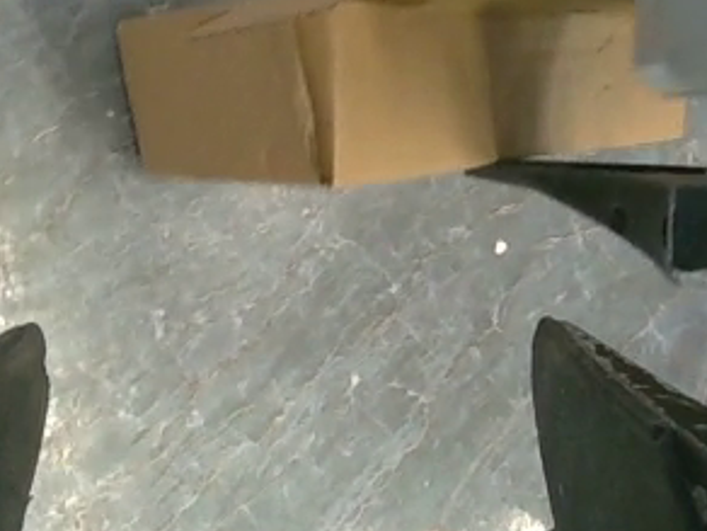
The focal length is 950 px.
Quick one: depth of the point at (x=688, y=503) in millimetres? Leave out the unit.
93
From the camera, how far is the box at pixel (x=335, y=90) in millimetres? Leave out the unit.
238
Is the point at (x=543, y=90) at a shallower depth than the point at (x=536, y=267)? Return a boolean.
True
